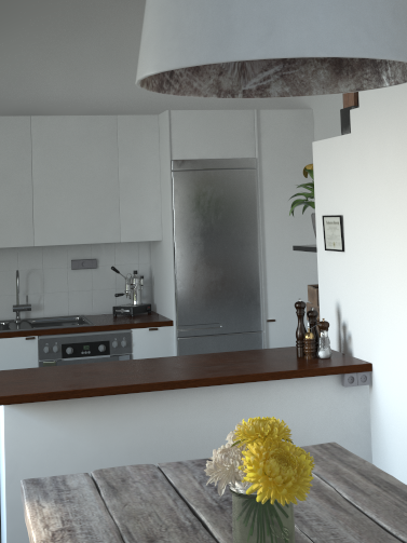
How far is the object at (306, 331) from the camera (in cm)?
475.9
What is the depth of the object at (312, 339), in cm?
467.3
